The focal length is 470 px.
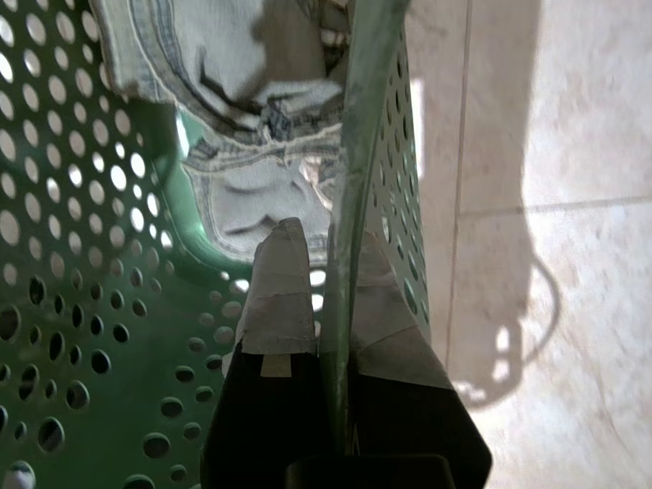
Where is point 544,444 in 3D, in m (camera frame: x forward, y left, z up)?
(0.620, -0.275, -0.256)

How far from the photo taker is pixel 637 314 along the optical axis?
53.8cm

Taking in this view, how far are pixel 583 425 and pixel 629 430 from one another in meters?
0.06

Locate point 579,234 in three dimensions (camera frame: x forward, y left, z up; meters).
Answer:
(0.491, -0.250, 0.010)

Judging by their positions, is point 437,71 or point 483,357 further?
point 483,357

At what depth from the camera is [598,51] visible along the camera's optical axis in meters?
0.41

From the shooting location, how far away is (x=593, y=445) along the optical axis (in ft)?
2.04

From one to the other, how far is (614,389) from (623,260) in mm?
179

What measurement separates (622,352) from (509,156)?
285 millimetres

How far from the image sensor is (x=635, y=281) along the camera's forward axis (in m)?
0.52

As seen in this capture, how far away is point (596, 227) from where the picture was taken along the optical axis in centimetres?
48.9

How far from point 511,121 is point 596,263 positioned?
18.6cm

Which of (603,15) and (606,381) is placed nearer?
(603,15)

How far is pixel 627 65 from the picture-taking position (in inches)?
16.44

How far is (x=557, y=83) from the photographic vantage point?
1.382 feet

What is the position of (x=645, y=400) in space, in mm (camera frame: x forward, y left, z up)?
(592, -377, -186)

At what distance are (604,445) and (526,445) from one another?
96 mm

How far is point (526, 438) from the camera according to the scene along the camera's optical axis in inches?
24.15

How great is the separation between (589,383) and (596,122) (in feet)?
1.03

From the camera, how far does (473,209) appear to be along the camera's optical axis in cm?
47.4

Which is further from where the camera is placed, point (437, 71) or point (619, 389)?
point (619, 389)
